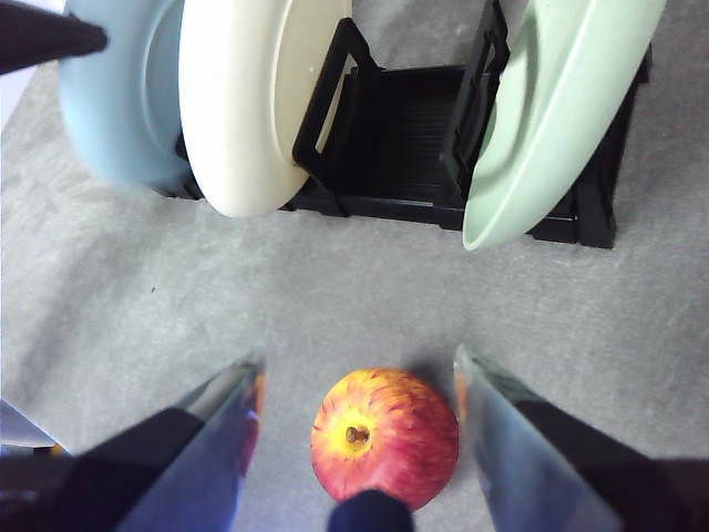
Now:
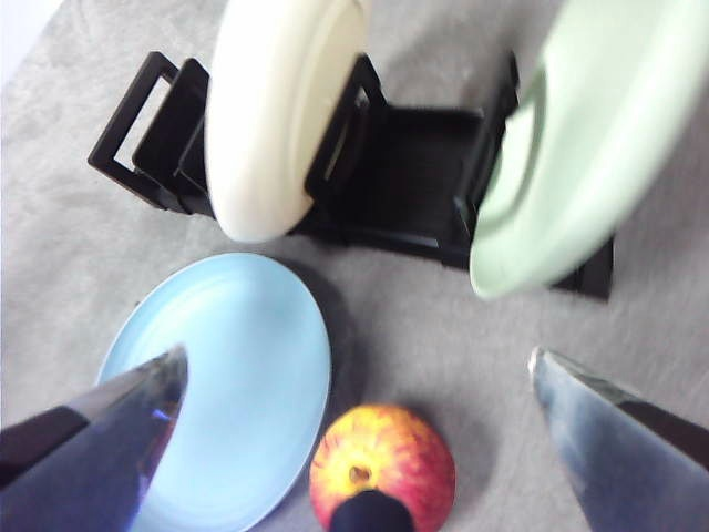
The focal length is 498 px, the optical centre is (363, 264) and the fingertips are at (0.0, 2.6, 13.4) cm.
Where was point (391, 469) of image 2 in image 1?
[385, 427]
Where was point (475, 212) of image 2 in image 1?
[468, 168]
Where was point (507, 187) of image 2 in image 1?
[503, 140]
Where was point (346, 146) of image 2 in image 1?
[339, 116]
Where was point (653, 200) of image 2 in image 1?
[656, 137]
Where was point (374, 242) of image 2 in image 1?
[373, 210]
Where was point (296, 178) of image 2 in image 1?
[282, 152]
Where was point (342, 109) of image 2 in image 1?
[328, 76]
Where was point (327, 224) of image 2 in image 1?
[325, 196]
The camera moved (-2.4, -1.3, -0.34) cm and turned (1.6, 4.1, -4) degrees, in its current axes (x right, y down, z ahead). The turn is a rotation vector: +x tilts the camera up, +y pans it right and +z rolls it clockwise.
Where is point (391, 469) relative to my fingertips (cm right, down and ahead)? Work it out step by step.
In image 1: (385, 427)
Lens distortion: small
With the camera's turn undone = (385, 427) rotated by (-1.6, -4.1, 4) degrees = (337, 442)
Shift in x = 337 - 391 = -54 px
Pixels from centre = 337 - 363 = -26 px
Depth = (focal length * move right - pixels from centre * move ahead) / shift = (498 * (-2.4) - (-26) * (-0.34)) / (-54) = (-1195.2 - 8.84) / (-54) = -1204.04 / (-54) = 22.3 cm
Right of the camera = (x - centre x) * depth / focal length = (391 - 363) * 22.3 / 498 = 1.3 cm
Down from the camera = (y - centre y) * depth / focal length = (469 - 264) * 22.3 / 498 = 9.2 cm
From the fingertips = (right, down, depth) - fingertips = (1.3, 9.2, 22.3) - (0.0, 2.6, 13.4) = (1.3, 6.6, 8.9) cm
Would closing now pinch that exact spot? no
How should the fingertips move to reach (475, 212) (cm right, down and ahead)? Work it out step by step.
In image 1: (468, 168)
Lens distortion: small
With the camera's turn undone = (468, 168) rotated by (-1.6, -4.1, 4) degrees = (437, 190)
Shift in x = 437 - 475 = -38 px
Pixels from centre = 437 - 363 = 74 px
Depth = (focal length * move right - pixels from centre * move ahead) / shift = (498 * (-2.4) - 74 * (-0.34)) / (-38) = (-1195.2 - (-25.16)) / (-38) = -1170.04 / (-38) = 30.8 cm
Right of the camera = (x - centre x) * depth / focal length = (475 - 363) * 30.8 / 498 = 6.9 cm
Down from the camera = (y - centre y) * depth / focal length = (212 - 264) * 30.8 / 498 = -3.2 cm
From the fingertips = (right, down, depth) - fingertips = (6.9, -3.2, 30.8) - (0.0, 2.6, 13.4) = (6.9, -5.8, 17.4) cm
Would closing now pinch that exact spot? no
